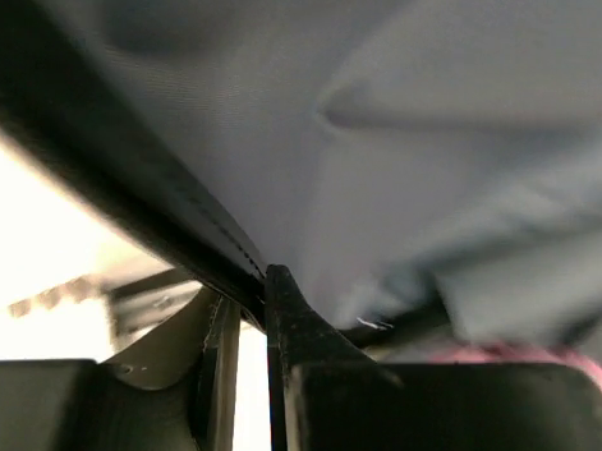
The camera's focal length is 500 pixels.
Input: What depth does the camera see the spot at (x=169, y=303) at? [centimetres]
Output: Estimated at 47.8 cm.
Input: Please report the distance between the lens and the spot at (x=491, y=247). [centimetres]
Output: About 33.8 cm from the camera.
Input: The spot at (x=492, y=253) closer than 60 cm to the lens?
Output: yes
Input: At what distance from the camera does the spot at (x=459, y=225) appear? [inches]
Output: It's roughly 13.0 in from the lens.
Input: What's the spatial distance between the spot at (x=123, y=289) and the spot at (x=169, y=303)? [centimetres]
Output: About 4.9 cm.
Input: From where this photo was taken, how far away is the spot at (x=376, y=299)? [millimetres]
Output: 346 mm.
